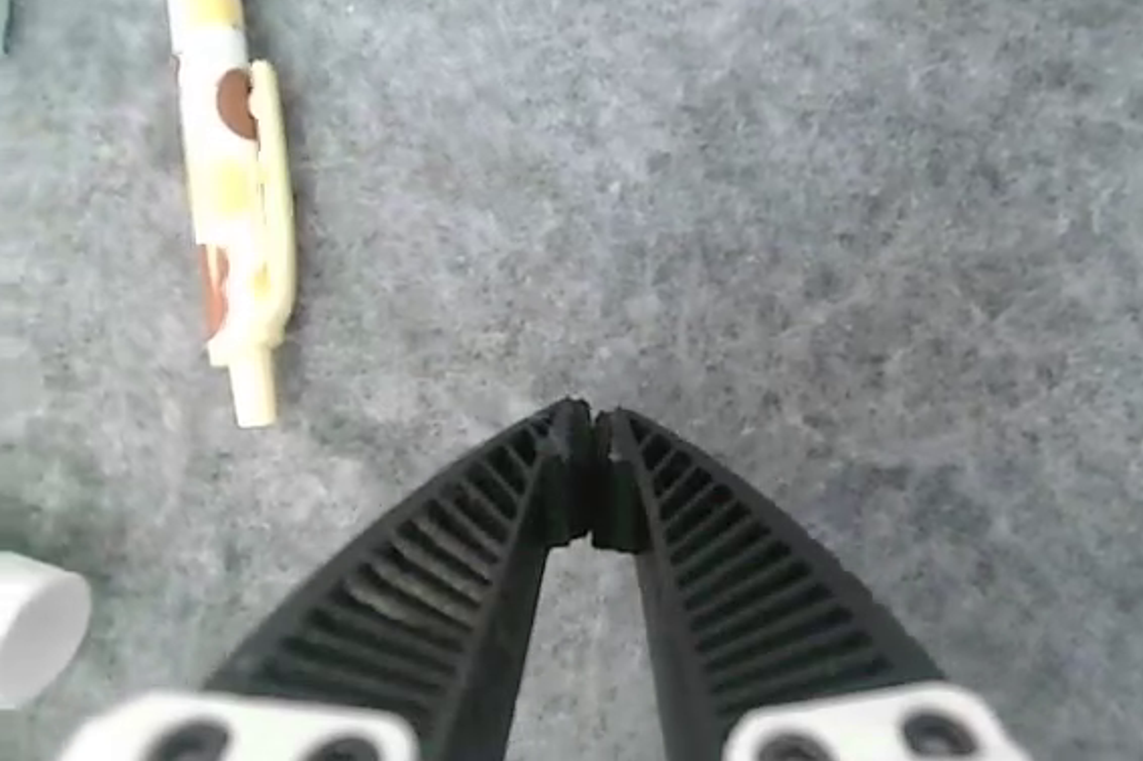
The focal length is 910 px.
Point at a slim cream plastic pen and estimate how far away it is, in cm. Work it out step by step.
Pixel: (225, 140)
Edge pixels: (180, 114), (280, 103)
Size in the image = sqrt((280 - 180)^2 + (114 - 103)^2) = 101 px
True size: about 1.5 cm
Depth = focal length * true size / size in the image = 910 * 1.5 / 101 = 13.5 cm
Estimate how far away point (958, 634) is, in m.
0.131
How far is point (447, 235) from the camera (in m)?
0.147
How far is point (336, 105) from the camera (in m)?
0.153
